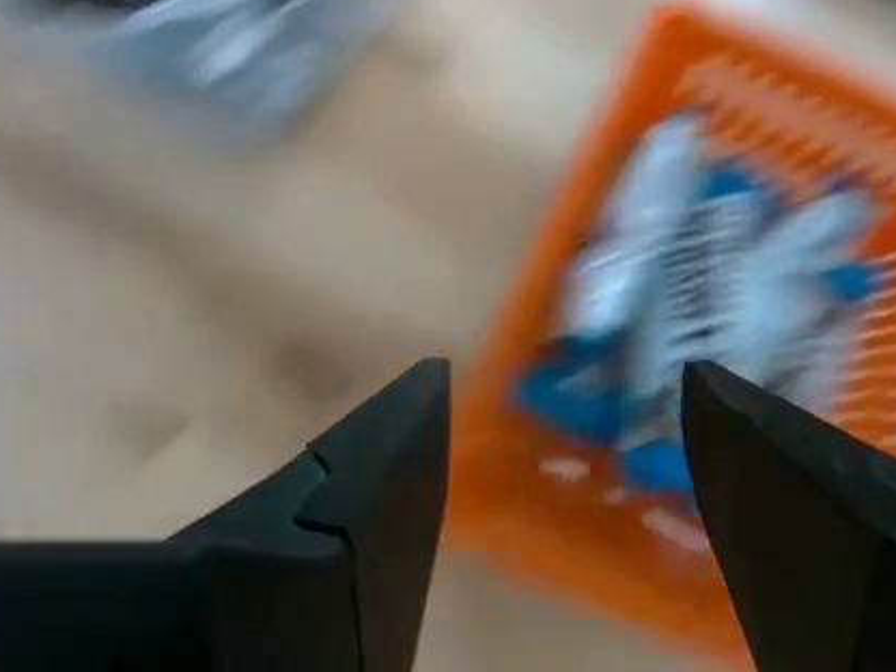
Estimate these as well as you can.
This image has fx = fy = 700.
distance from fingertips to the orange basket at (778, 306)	11 centimeters
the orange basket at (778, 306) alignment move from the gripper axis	right: 6 centimeters, then down: 2 centimeters
